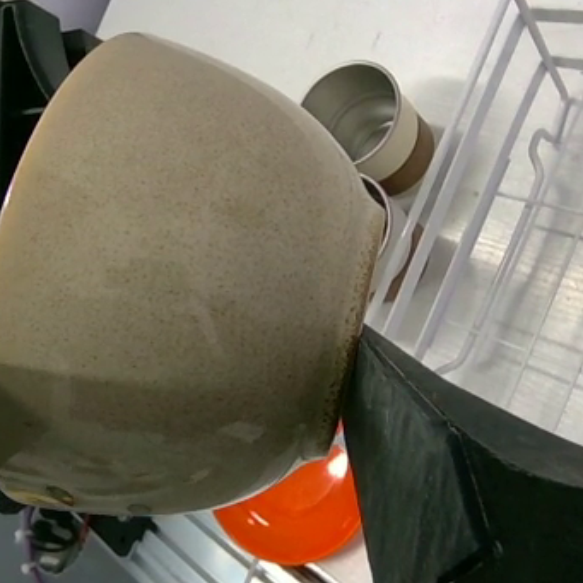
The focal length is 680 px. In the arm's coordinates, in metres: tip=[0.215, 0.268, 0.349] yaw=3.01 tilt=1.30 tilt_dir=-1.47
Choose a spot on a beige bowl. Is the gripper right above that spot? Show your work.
Beige bowl: at (188, 236)
Going straight down, the gripper lands at: (172, 338)
Offset right in the picture ≈ 0.030 m
Offset up in the picture ≈ 0.007 m
Picture right, in the arm's axes = (cos(yaw), sin(yaw)) = (cos(3.01), sin(3.01)) = (-0.991, 0.131)
Picture up, in the arm's axes = (-sin(yaw), cos(yaw)) = (-0.131, -0.991)
Move = offset right × picture right + offset up × picture up = 0.030 × (-0.991, 0.131) + 0.007 × (-0.131, -0.991) = (-0.031, -0.003) m
Target = tip + move = (0.215, 0.268) + (-0.031, -0.003) = (0.184, 0.265) m
Distance to move = √((-0.031)² + (-0.003)²) = 0.031 m
Lined up (within 0.02 m)? 0.031 ≥ 0.02, so no
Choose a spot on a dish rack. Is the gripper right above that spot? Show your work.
Dish rack: at (565, 291)
Going straight down, the gripper lands at: (172, 338)
Offset right in the picture ≈ 0.019 m
Offset up in the picture ≈ 0.086 m
Picture right, in the arm's axes = (cos(yaw), sin(yaw)) = (cos(3.01), sin(3.01)) = (-0.991, 0.131)
Picture up, in the arm's axes = (-sin(yaw), cos(yaw)) = (-0.131, -0.991)
Move = offset right × picture right + offset up × picture up = 0.019 × (-0.991, 0.131) + 0.086 × (-0.131, -0.991) = (-0.030, -0.083) m
Target = tip + move = (0.215, 0.268) + (-0.030, -0.083) = (0.185, 0.185) m
Distance to move = √((-0.030)² + (-0.083)²) = 0.088 m
Lined up (within 0.02 m)? 0.088 ≥ 0.02, so no
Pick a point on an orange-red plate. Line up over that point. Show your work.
Orange-red plate: at (294, 524)
Going straight down, the gripper lands at: (172, 338)
Offset right in the picture ≈ -0.177 m (as if seen from straight overhead; perspective puts the point's pixel right of the landing spot)
Offset up in the picture ≈ -0.053 m
Picture right, in the arm's axes = (cos(yaw), sin(yaw)) = (cos(3.01), sin(3.01)) = (-0.991, 0.131)
Picture up, in the arm's axes = (-sin(yaw), cos(yaw)) = (-0.131, -0.991)
Move = offset right × picture right + offset up × picture up = -0.177 × (-0.991, 0.131) + (-0.053) × (-0.131, -0.991) = (0.182, 0.029) m
Target = tip + move = (0.215, 0.268) + (0.182, 0.029) = (0.397, 0.297) m
Distance to move = √(0.182² + 0.029²) = 0.184 m
Lined up before the move (within 0.02 m)? 0.184 ≥ 0.02, so no
